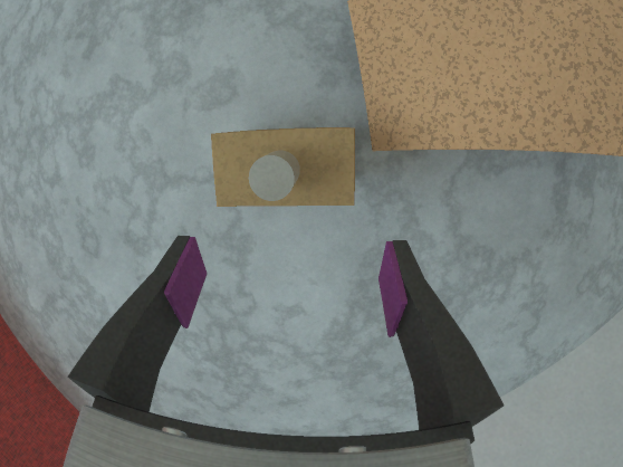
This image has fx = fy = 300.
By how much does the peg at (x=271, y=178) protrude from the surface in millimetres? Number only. 24
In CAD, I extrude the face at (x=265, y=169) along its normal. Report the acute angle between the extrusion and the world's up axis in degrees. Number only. 0
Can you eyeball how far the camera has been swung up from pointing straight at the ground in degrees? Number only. 21
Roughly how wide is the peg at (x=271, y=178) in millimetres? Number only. 19
